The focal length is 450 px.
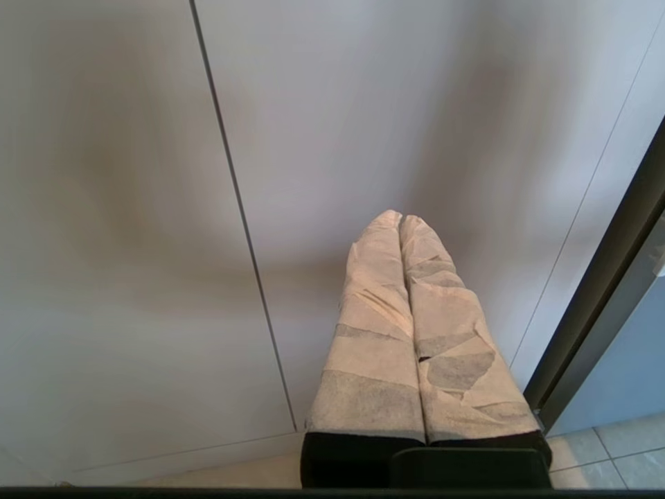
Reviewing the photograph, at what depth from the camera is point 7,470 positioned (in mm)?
794

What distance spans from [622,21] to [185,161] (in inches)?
17.17

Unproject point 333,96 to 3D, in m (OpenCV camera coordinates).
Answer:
(0.000, -0.142, 0.422)

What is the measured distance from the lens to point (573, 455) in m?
0.975

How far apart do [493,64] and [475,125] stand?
64 millimetres

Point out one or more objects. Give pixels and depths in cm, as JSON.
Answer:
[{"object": "cabinet doors", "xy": [124, 208], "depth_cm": 46.5}]

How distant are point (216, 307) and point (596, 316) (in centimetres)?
62.4

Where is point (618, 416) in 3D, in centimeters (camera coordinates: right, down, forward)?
(64.5, 37.9, 98.3)

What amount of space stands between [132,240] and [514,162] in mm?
433

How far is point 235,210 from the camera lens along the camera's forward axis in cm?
49.2

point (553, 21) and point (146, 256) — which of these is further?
point (146, 256)

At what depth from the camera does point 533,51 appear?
1.387 feet

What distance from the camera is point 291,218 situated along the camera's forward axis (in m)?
0.514

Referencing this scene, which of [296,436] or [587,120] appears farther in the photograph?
[296,436]

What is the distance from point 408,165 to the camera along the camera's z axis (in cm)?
49.3

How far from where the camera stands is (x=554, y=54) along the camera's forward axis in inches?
16.88

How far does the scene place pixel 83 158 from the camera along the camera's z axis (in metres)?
0.421

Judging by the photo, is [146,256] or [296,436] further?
[296,436]
